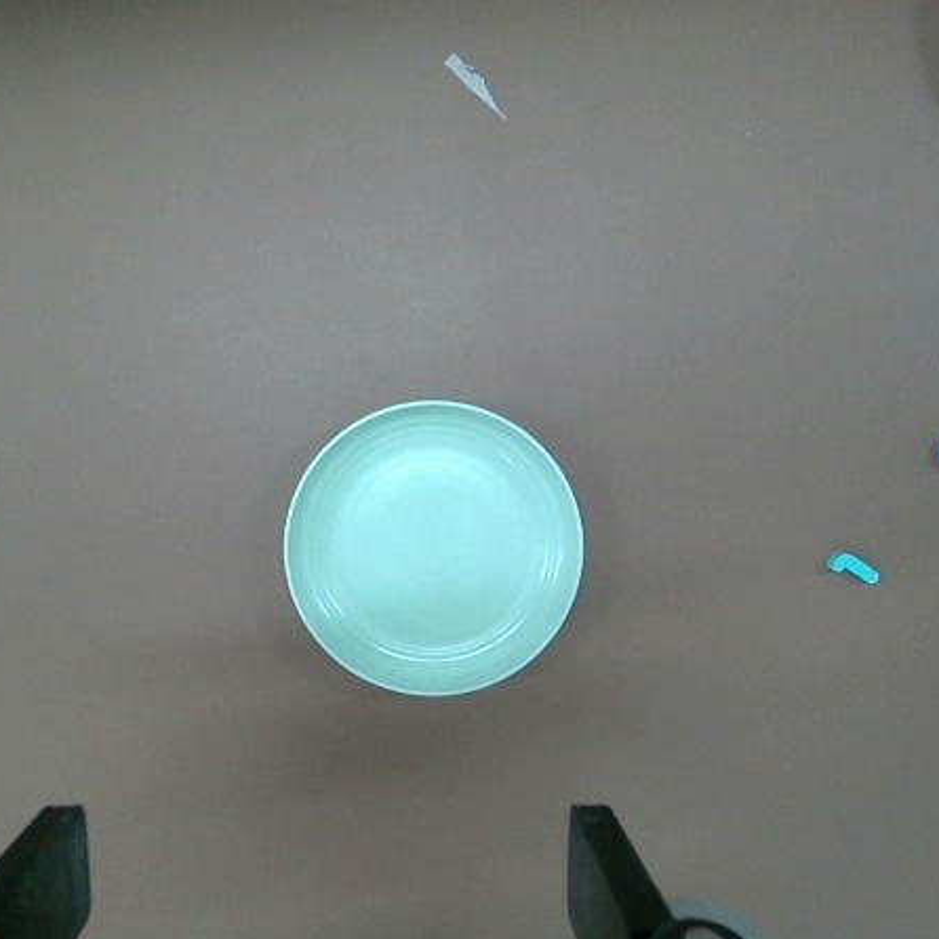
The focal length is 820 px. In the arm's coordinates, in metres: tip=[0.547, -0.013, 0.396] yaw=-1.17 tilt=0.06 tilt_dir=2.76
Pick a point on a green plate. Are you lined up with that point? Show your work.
Green plate: pixel (432, 525)
Where the gripper would land: (390, 529)
Error right in the image ≈ 0.028 m
Error up in the image ≈ 0.002 m
Image right, in the arm's axes = (cos(yaw), sin(yaw)) = (cos(-1.17), sin(-1.17)) = (0.390, -0.921)
Image up, in the arm's axes = (-sin(yaw), cos(yaw)) = (0.921, 0.390)
Move = error right * image right + error up * image up = 0.028 * (0.390, -0.921) + 0.002 * (0.921, 0.390) = (0.013, -0.025) m
Goal = tip + move = (0.547, -0.013) + (0.013, -0.025) = (0.560, -0.038) m
Length of the move = sqrt(0.013^2 + (-0.025)^2) = 0.028 m
Lined up (within 0.02 m)? 0.028 >= 0.02, so no
